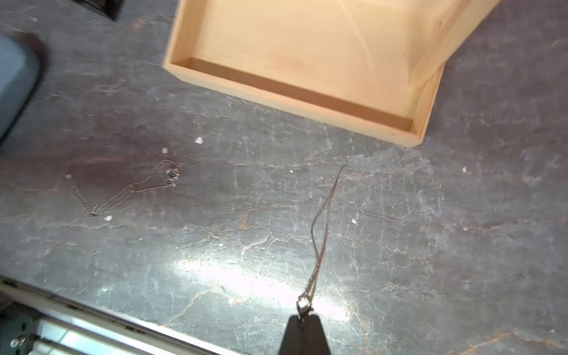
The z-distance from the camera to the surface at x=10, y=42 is 35 cm.
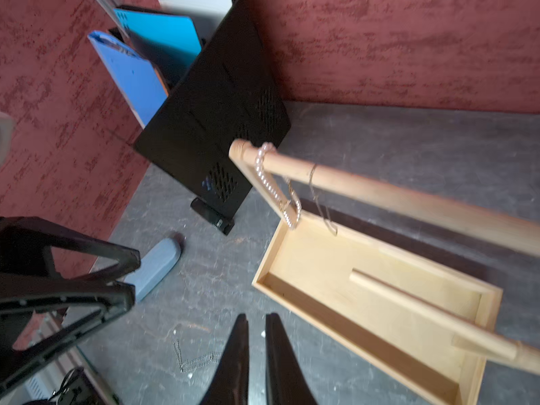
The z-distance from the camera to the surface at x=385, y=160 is 44 cm.
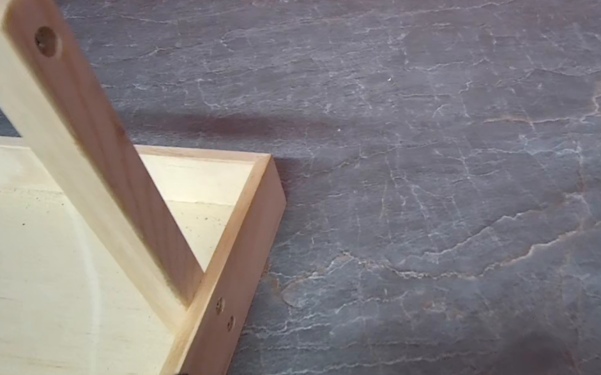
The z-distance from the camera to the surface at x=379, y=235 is 23 cm.
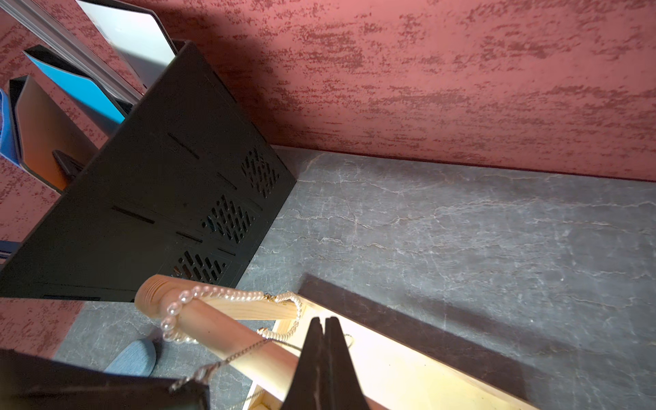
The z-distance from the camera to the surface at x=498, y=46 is 23 cm.
